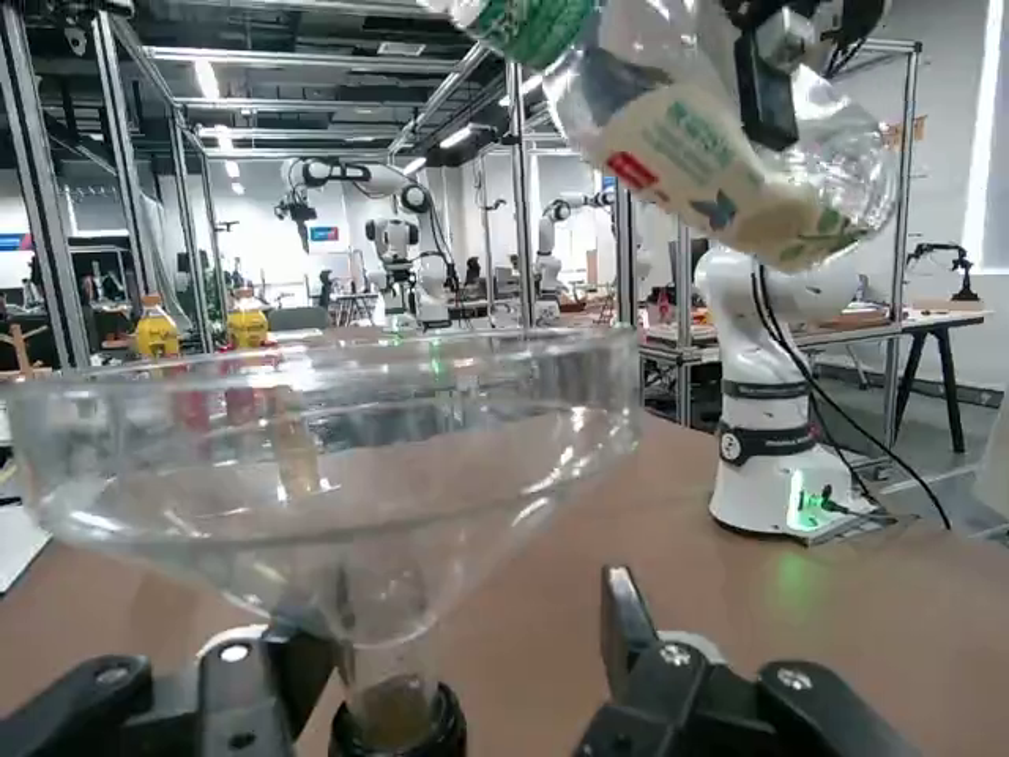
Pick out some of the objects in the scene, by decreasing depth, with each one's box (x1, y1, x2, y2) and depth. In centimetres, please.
- yellow bottle: [227, 289, 268, 349], 107.7 cm
- yellow bottle: [136, 295, 180, 360], 100.5 cm
- clear plastic funnel: [8, 330, 639, 748], 9.4 cm

